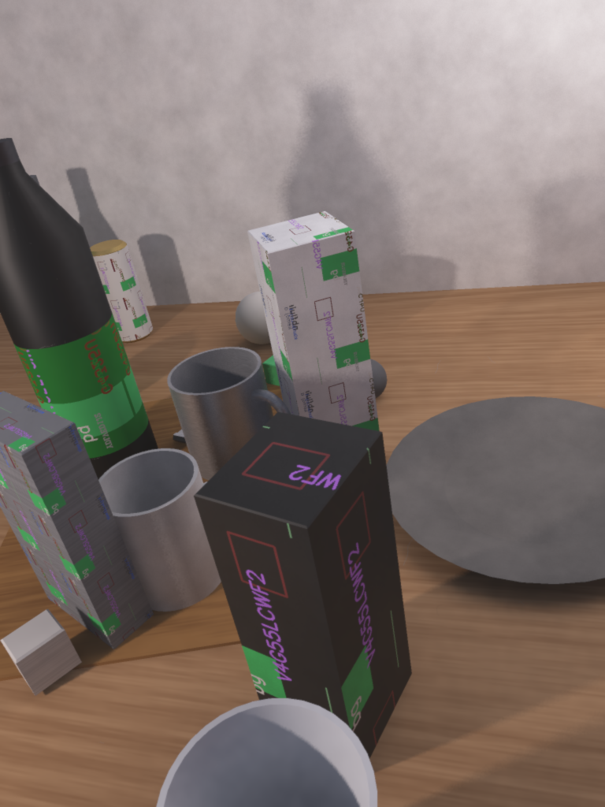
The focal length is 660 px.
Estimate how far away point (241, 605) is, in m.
0.34
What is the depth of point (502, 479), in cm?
55.3
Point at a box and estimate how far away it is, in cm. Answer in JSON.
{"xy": [317, 318], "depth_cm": 52.6}
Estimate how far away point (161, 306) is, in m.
1.03
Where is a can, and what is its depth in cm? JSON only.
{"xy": [122, 289], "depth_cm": 88.6}
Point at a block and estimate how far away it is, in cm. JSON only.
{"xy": [41, 651], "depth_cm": 43.8}
